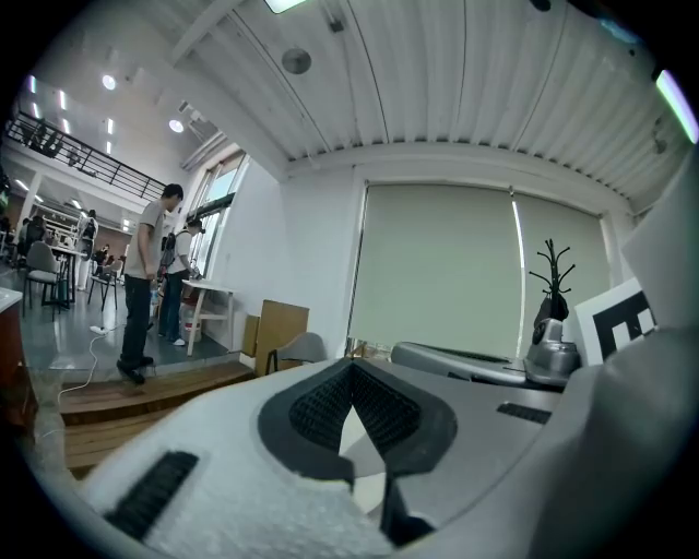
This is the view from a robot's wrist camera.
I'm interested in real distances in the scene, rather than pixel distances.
Distance (pixel (404,140), pixel (268,259)) = 2.13 metres
pixel (329,152) distance from pixel (210,224) = 3.42 metres
d_depth(pixel (329,152), pixel (404,140)) = 0.31 metres
lens-to-pixel (304,334) distance = 1.48 metres
farthest of pixel (268,259) and pixel (417,335) = pixel (268,259)
pixel (255,190) / pixel (304,334) distance = 2.39 metres
pixel (210,224) depth value = 3.18 metres
